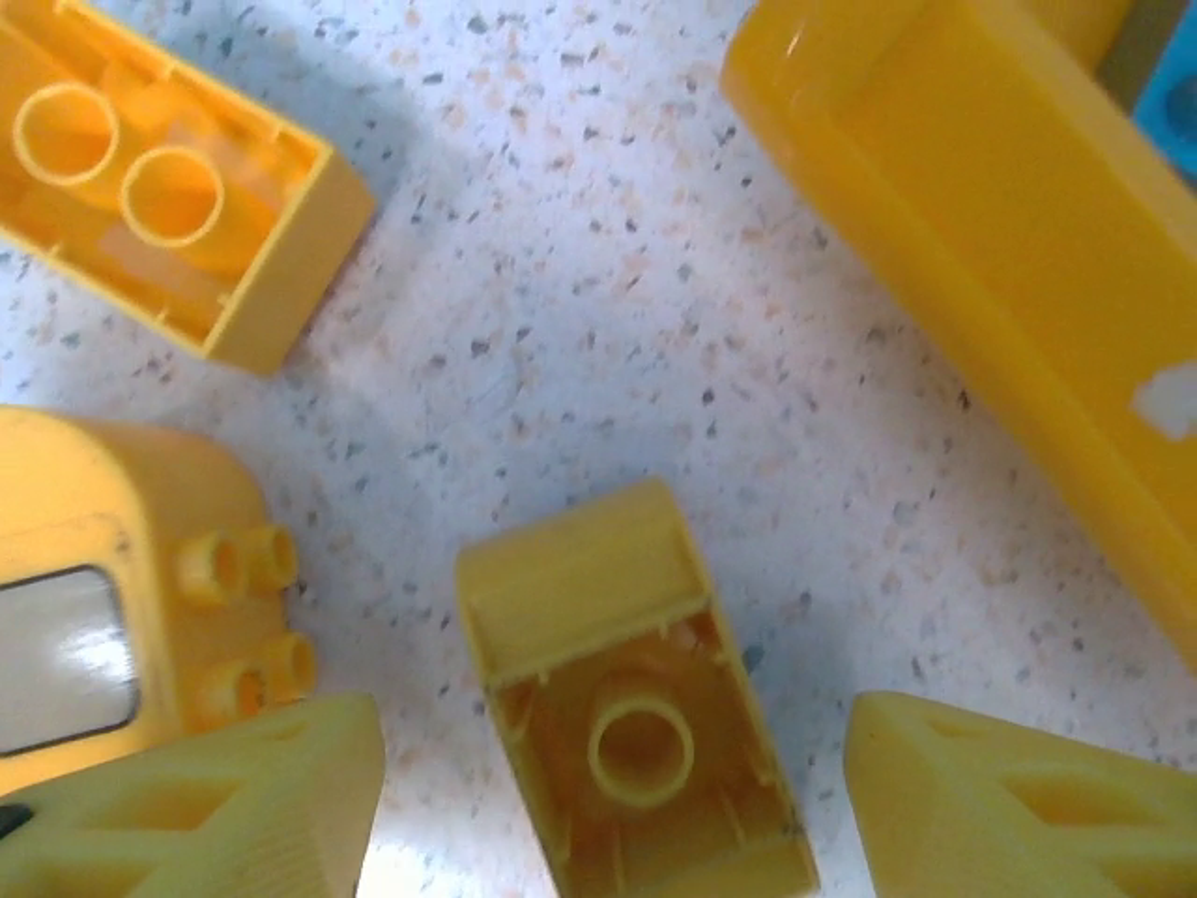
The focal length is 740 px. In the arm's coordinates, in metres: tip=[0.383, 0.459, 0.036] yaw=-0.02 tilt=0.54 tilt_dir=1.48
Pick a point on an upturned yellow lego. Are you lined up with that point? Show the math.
Upturned yellow lego: at (627, 719)
Spot straight below the gripper: (612, 728)
Offset right in the picture ≈ 0.002 m
Offset up in the picture ≈ -0.001 m
Picture right, in the arm's axes = (cos(yaw), sin(yaw)) = (cos(-0.02), sin(-0.02)) = (1.000, -0.020)
Picture up, in the arm's axes = (-sin(yaw), cos(yaw)) = (0.020, 1.000)
Move = offset right · picture right + offset up · picture up = 0.002 · (1.000, -0.020) + (-0.001) · (0.020, 1.000) = (0.002, -0.001) m
New position = tip + move = (0.383, 0.459) + (0.002, -0.001) = (0.385, 0.458) m
Length of the move = √(0.002² + (-0.001)²) = 0.002 m
Lined up (within 0.02 m)? 0.002 < 0.02, so yes
